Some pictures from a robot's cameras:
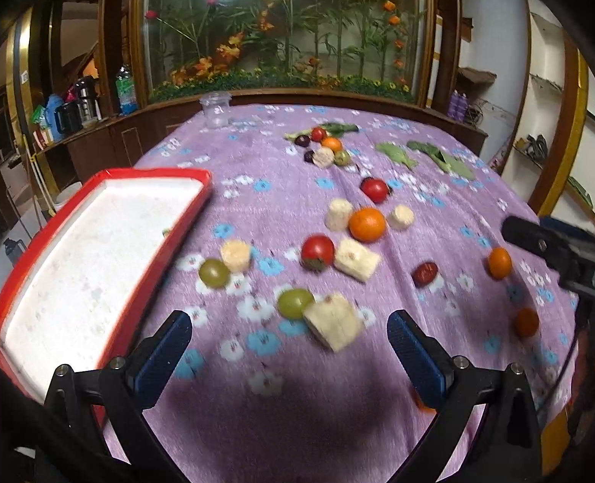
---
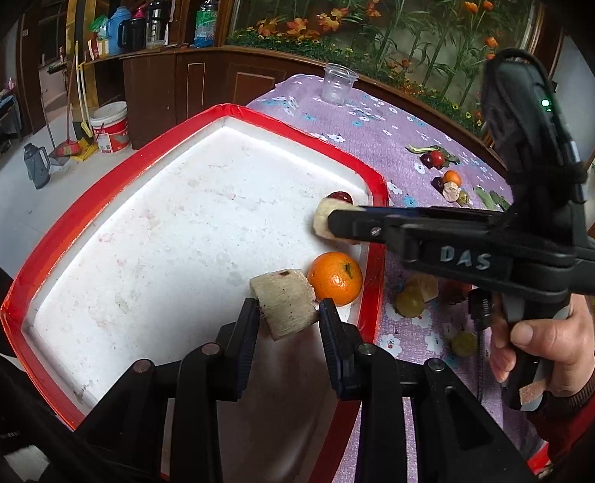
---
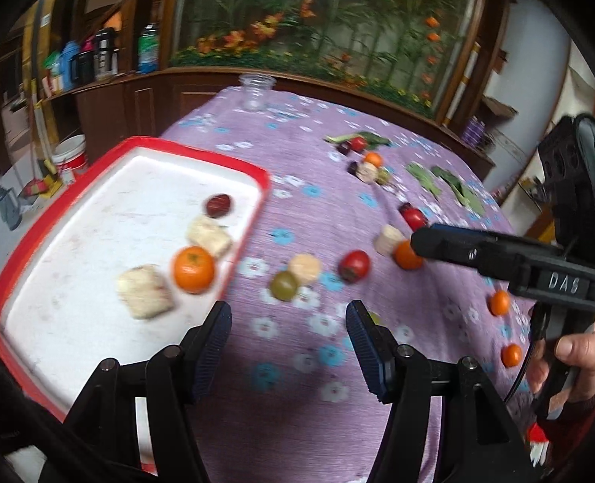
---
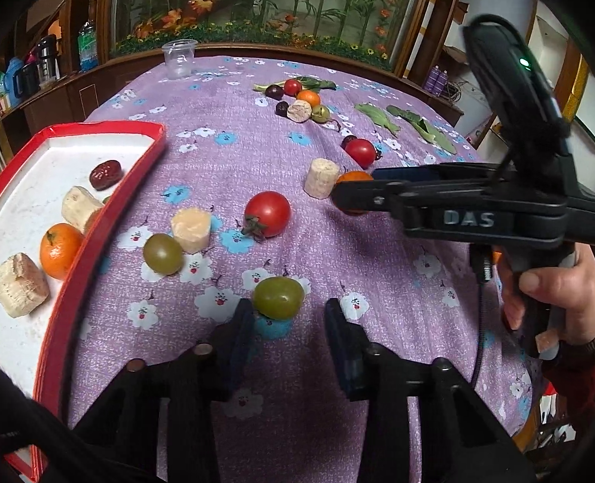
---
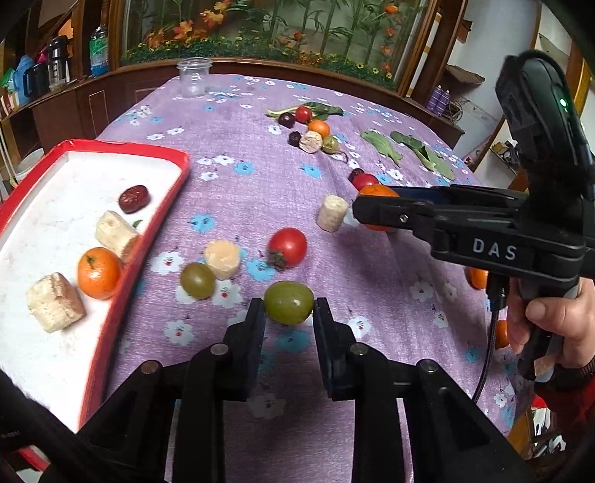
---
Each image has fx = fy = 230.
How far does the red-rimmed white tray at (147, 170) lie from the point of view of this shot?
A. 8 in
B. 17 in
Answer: A
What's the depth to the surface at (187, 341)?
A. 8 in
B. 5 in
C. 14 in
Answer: B
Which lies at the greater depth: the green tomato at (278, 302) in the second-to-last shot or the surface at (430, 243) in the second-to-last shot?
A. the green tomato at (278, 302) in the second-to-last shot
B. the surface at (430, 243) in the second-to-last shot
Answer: B
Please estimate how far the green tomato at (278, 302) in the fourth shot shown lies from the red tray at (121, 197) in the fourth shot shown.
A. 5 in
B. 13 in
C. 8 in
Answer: A
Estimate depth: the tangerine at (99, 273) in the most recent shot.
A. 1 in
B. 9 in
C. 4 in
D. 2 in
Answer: C
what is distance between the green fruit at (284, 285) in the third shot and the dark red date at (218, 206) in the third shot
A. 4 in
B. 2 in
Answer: A
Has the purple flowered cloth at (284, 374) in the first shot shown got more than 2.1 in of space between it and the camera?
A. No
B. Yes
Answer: B
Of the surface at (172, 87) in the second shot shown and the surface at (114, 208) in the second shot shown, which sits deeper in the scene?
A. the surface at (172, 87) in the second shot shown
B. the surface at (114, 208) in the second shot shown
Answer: A
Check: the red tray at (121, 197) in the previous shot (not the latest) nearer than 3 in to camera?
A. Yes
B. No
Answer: B
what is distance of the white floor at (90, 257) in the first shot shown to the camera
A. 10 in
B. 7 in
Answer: B
